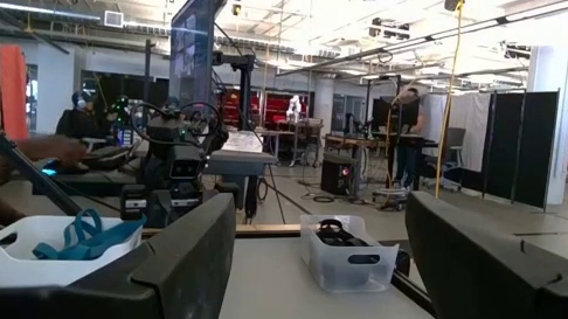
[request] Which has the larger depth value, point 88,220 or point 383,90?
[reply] Point 383,90.
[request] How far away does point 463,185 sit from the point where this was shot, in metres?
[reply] 5.25m.
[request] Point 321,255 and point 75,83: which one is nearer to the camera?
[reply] Point 321,255.
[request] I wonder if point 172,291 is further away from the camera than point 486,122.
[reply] No.
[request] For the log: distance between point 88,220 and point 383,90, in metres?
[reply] 4.99m.
